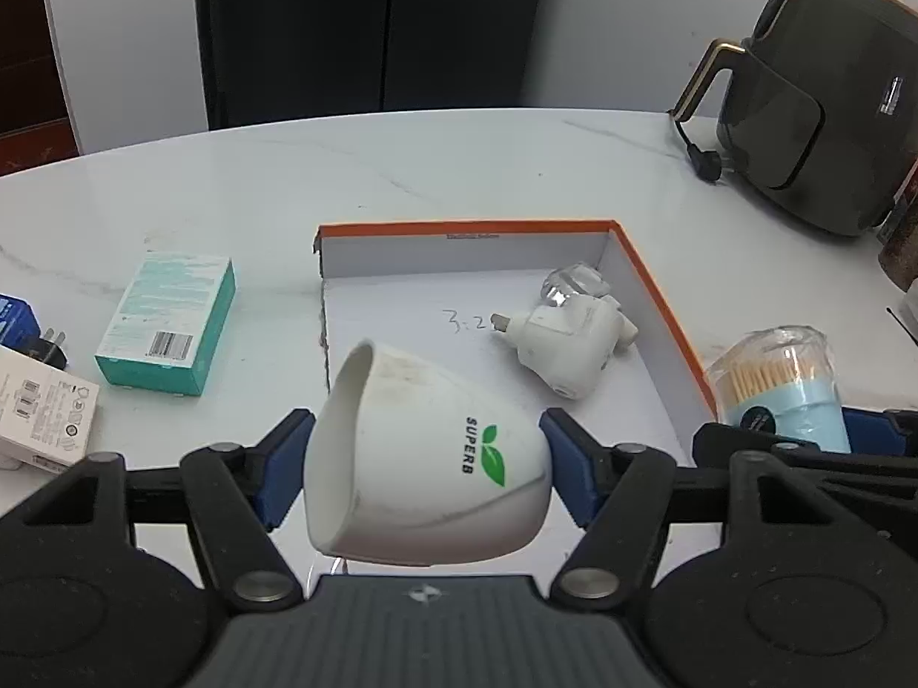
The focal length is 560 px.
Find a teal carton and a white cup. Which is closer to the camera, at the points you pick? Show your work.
Teal carton: pixel (169, 319), depth ≈ 32.9 cm
White cup: pixel (420, 469), depth ≈ 11.1 cm
Compare the depths: 11.1 < 32.9
Closer: white cup
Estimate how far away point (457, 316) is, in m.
0.394
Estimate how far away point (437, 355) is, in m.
0.368
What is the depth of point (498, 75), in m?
1.438
